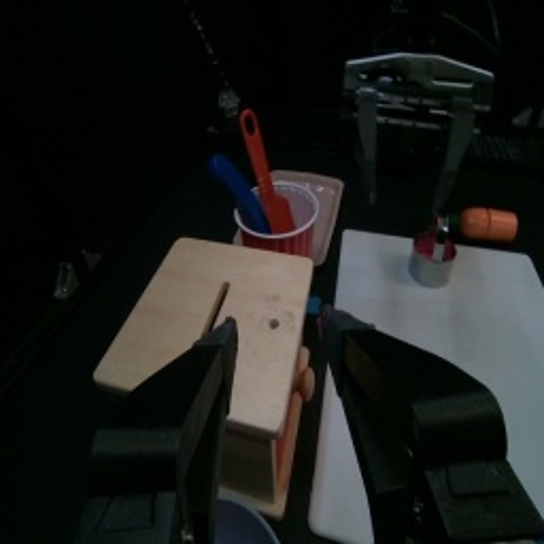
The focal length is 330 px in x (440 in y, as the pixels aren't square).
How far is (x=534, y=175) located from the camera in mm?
586

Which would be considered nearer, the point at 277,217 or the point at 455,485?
the point at 455,485

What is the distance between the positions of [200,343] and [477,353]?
0.341m

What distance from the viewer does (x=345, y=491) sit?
0.281m

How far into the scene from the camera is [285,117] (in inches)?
31.13

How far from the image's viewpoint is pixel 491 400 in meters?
0.074

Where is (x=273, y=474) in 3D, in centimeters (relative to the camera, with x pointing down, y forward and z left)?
(11.7, 25.5, -0.1)

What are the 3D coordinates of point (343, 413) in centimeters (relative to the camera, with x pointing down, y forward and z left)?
(10.2, 32.2, -6.9)

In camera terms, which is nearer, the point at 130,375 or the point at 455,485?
the point at 455,485

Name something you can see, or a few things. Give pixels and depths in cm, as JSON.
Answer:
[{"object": "orange toy", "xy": [487, 224], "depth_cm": 46.4}, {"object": "cutter", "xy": [436, 260], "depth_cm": 41.1}, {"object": "box", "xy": [264, 366], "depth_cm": 24.3}]

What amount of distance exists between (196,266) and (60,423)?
0.197 metres

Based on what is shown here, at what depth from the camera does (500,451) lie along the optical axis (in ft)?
0.236

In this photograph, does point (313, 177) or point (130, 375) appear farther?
point (313, 177)

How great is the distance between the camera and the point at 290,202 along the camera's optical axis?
438mm

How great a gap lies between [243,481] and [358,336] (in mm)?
203

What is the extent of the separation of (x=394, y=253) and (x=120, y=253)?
412 millimetres

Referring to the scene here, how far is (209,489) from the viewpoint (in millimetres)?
102

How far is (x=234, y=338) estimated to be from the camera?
0.143 metres
